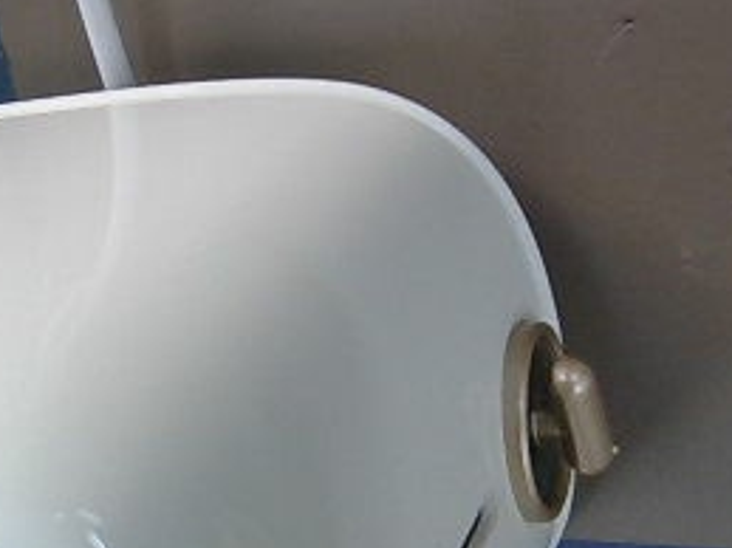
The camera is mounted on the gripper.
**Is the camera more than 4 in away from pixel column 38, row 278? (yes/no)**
yes

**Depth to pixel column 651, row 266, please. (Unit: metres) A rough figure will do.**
approximately 0.28 m

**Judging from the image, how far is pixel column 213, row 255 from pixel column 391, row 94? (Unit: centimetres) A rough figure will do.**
approximately 8 cm

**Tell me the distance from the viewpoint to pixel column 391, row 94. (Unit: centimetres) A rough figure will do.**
approximately 27 cm

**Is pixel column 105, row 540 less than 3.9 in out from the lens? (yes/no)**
no

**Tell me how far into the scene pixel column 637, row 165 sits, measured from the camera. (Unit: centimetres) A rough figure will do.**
approximately 28 cm

